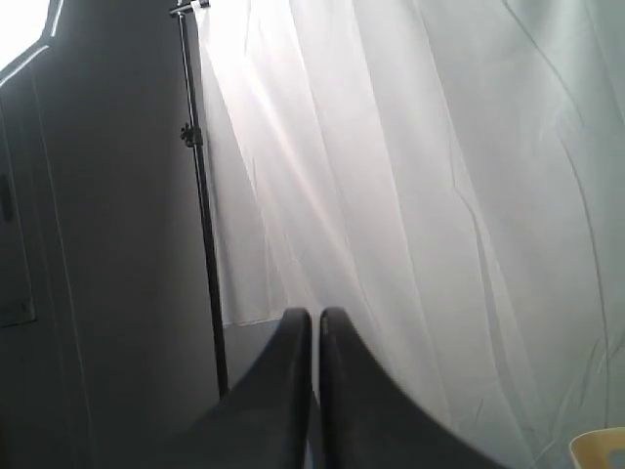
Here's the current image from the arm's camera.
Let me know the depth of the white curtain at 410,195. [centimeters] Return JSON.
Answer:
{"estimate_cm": 86.8}
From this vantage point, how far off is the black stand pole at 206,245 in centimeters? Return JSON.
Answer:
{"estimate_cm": 101.7}
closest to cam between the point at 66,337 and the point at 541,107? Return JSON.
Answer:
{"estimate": "point at 541,107"}
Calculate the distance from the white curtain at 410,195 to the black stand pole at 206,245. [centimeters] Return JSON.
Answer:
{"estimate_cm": 43.9}
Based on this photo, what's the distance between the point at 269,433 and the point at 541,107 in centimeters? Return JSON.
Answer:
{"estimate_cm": 84.8}
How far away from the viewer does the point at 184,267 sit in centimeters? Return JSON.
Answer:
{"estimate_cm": 122.5}
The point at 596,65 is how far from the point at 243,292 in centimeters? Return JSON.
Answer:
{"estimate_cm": 75.4}
